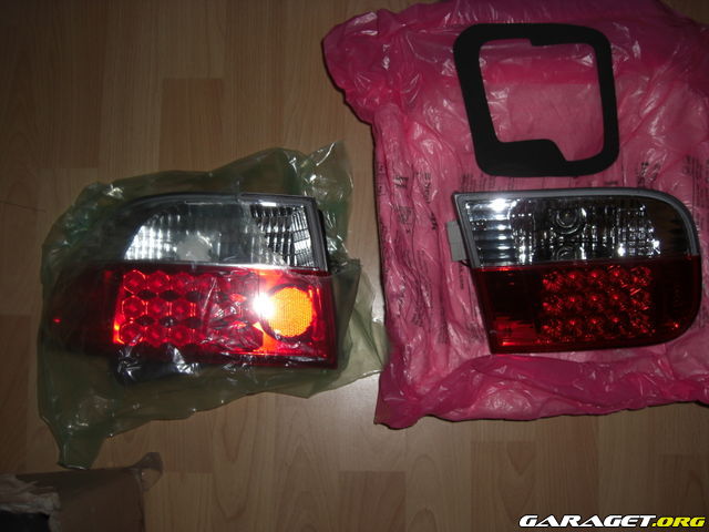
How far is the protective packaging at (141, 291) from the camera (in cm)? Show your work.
Edges: (38, 361), (371, 290)
Physical size ≈ 33.0 cm
Size in pixels = √((371 − 38)² + (361 − 290)²) = 340 px
Focal length ≈ 780 px
Distance from the camera = focal length × physical size / size in pixels = 780 × 33.0 / 340 = 75.7 cm
